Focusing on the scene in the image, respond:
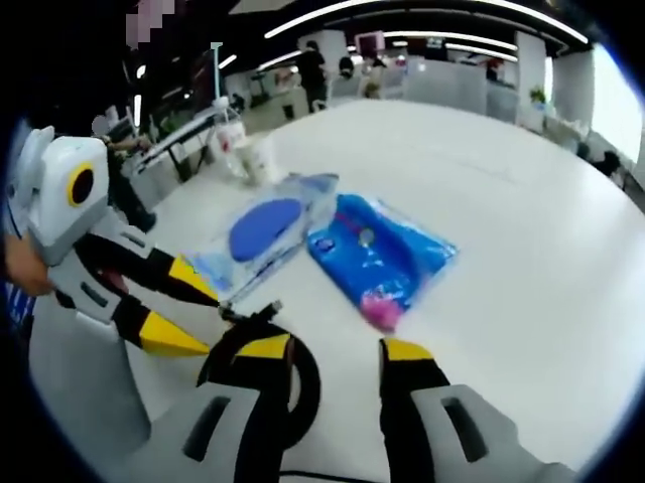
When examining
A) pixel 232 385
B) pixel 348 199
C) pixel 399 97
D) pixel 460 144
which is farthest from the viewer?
pixel 399 97

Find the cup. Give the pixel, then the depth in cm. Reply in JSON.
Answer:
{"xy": [257, 157], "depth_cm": 31.4}

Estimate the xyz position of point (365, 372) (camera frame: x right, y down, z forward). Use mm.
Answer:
(24, 92, 132)

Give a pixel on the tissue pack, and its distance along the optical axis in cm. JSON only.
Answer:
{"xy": [383, 257], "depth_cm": 18.5}

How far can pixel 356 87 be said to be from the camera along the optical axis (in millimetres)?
2079

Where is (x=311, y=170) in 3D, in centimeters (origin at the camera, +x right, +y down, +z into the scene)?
(-3.5, -13.1, 35.7)

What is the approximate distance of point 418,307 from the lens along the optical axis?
0.160m

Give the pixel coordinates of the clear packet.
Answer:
(264, 229)

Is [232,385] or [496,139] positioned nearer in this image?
[232,385]

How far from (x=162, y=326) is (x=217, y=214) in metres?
0.263

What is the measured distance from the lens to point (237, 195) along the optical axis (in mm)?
348

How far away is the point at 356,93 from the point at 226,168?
7.946 ft

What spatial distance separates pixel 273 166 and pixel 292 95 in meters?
4.574

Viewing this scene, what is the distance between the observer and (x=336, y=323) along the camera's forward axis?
164 millimetres

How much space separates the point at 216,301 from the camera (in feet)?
0.470

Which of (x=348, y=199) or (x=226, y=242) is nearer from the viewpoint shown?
(x=348, y=199)

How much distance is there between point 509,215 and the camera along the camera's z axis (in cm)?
20.7

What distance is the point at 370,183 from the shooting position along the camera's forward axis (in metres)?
0.297

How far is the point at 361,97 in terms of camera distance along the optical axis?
2204 millimetres

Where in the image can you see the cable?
(305, 387)

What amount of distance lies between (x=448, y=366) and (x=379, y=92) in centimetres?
289.8
